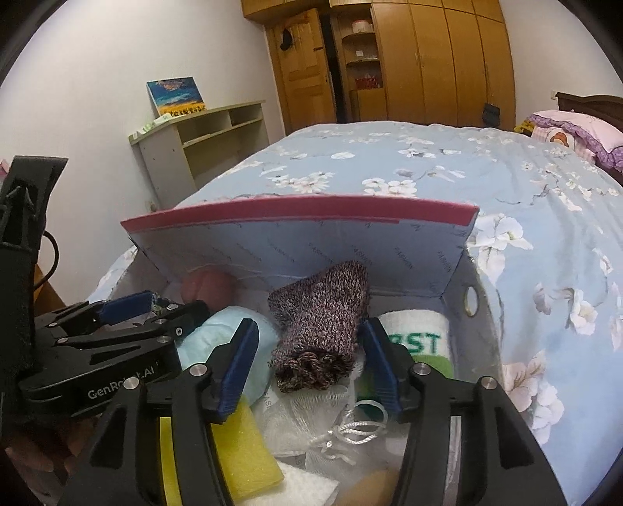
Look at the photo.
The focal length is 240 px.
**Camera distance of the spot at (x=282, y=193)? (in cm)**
37.2 cm

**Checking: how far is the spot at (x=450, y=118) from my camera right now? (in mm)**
2015 mm

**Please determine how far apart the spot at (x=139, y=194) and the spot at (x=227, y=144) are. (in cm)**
101.4 cm

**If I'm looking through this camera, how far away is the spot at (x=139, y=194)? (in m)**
1.178 m

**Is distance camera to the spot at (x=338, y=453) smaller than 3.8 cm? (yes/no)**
no

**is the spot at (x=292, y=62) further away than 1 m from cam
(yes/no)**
yes

